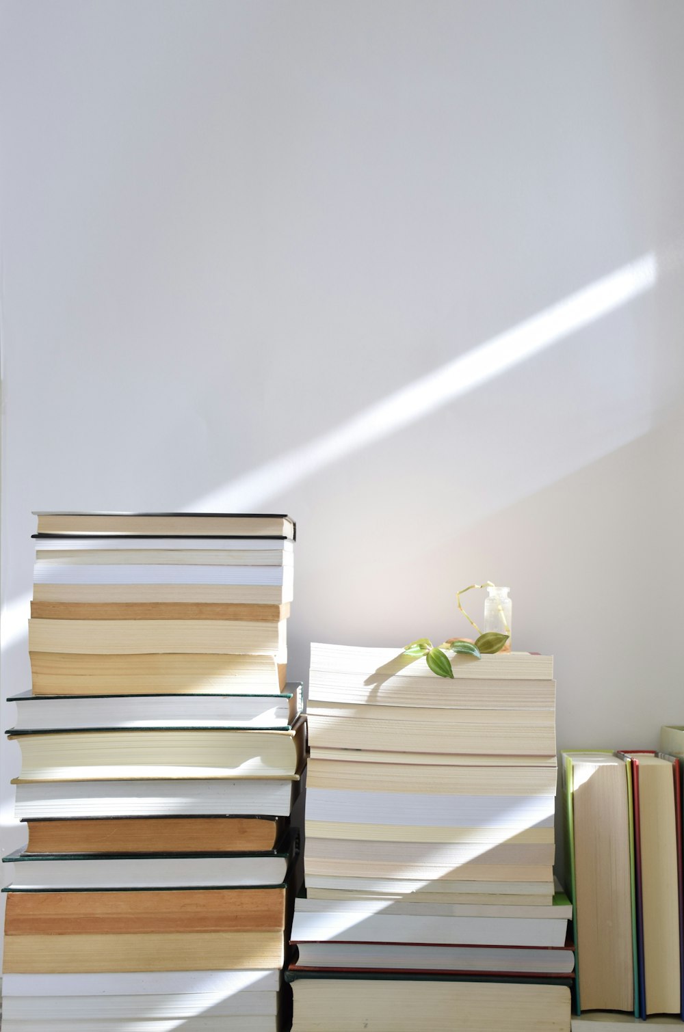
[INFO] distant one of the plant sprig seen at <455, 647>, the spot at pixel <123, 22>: spot at pixel <123, 22>
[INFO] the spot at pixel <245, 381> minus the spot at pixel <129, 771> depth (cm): 17.2
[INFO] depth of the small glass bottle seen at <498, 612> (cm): 95.4
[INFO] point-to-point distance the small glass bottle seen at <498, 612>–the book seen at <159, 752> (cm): 28.7
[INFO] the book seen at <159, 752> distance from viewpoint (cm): 87.7
